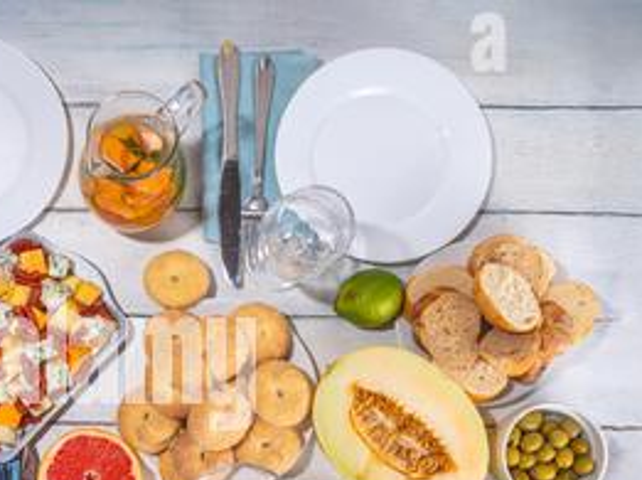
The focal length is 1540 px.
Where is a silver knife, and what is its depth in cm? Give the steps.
Pixel: (229, 163)
Edge pixels: (227, 43), (237, 286)
Span in pixels = √((237 − 227)² + (286 − 43)²) = 243 px
Actual span ≈ 24.2 cm
Distance = focal length × actual span ÷ span in pixels = 1540 × 24.2 ÷ 243 = 153.4 cm
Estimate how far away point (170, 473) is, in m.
1.513
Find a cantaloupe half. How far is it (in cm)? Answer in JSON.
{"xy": [399, 429], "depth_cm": 144.2}
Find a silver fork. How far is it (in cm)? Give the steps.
Pixel: (259, 156)
Edge pixels: (249, 267), (266, 55)
Span in pixels = √((266 − 249)² + (267 − 55)²) = 213 px
Actual span ≈ 21.2 cm
Distance = focal length × actual span ÷ span in pixels = 1540 × 21.2 ÷ 213 = 153.3 cm
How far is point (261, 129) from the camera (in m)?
1.538
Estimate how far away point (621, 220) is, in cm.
155.6
